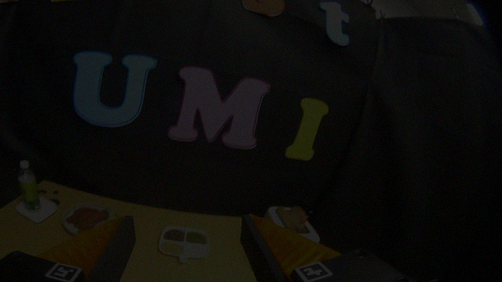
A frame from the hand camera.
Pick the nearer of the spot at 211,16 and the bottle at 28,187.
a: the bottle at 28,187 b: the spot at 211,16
a
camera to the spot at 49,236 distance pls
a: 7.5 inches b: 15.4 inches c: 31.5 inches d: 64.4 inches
b
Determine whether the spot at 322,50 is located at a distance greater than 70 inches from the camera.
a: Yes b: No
b
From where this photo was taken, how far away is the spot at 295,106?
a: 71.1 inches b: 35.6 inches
b
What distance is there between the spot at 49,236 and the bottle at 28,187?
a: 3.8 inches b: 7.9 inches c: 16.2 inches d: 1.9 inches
b
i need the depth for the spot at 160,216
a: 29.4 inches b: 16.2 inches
a
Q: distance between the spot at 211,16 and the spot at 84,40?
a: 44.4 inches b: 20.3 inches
b
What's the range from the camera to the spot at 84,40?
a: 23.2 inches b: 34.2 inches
a
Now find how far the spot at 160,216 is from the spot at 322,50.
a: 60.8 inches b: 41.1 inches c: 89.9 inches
b
